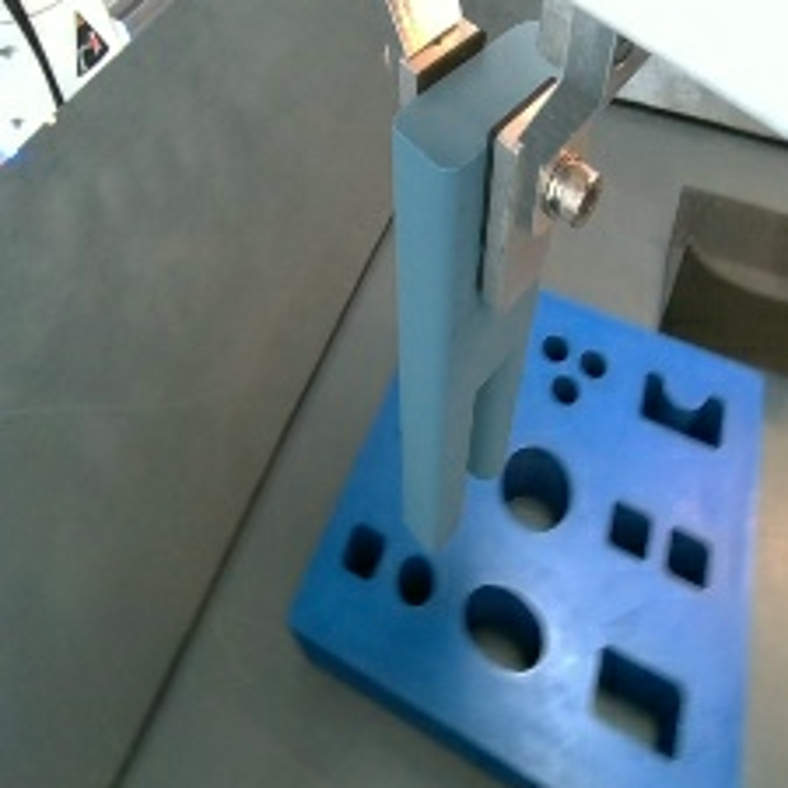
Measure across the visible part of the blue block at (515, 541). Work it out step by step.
True size ~ 23.9 cm
Opposite edges: (328, 531), (751, 555)
Size in pixels = sqrt((751 - 328)**2 + (555 - 531)**2) = 424 px
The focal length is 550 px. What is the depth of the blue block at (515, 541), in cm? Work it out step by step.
Distance = focal length * true size / size in pixels = 550 * 23.9 / 424 = 31.0 cm
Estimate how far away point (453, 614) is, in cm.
29.4
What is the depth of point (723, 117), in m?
0.561
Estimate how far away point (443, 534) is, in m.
0.231
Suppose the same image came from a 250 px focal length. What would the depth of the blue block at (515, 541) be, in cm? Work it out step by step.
Distance = focal length * true size / size in pixels = 250 * 23.9 / 424 = 14.1 cm
